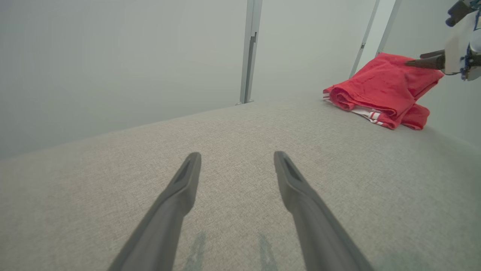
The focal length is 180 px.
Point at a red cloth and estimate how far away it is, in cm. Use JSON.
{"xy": [386, 87], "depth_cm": 39.6}
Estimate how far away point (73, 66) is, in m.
0.44
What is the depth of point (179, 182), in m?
0.08
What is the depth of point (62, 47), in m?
0.41
